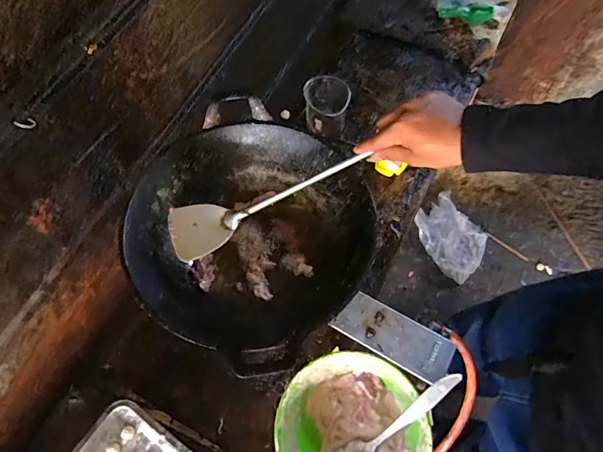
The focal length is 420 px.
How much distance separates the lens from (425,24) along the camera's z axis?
118.4 cm

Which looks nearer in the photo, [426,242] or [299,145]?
[299,145]

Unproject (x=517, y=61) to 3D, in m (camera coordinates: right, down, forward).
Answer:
(0.813, -0.619, 1.586)

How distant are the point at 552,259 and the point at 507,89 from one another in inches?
26.71

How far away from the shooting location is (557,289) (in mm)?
603

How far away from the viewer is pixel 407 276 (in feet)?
4.87

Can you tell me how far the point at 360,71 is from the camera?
113.6cm

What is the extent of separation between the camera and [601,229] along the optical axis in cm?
150.3

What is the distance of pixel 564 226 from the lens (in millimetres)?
1521

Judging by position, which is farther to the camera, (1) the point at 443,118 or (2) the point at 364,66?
(2) the point at 364,66

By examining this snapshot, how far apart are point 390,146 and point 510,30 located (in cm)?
138.4

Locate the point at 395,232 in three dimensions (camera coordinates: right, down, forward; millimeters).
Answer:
(201, 14, 900)

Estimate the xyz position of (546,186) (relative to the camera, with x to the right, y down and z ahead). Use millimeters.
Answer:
(868, -141, 1493)

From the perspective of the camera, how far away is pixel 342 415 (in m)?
0.44

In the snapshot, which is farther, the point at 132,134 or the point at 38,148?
the point at 132,134

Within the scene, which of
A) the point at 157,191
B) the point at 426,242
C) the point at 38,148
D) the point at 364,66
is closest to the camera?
the point at 38,148

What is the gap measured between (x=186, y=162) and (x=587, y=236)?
1.46 m

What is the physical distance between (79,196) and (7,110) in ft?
0.60

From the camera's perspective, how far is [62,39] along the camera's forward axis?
566mm

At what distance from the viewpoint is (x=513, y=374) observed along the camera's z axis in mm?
586

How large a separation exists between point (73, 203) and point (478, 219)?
1327 millimetres

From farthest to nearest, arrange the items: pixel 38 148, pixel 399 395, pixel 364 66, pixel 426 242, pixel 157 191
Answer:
pixel 426 242 > pixel 364 66 > pixel 157 191 > pixel 38 148 > pixel 399 395

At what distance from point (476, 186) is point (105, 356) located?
4.248ft
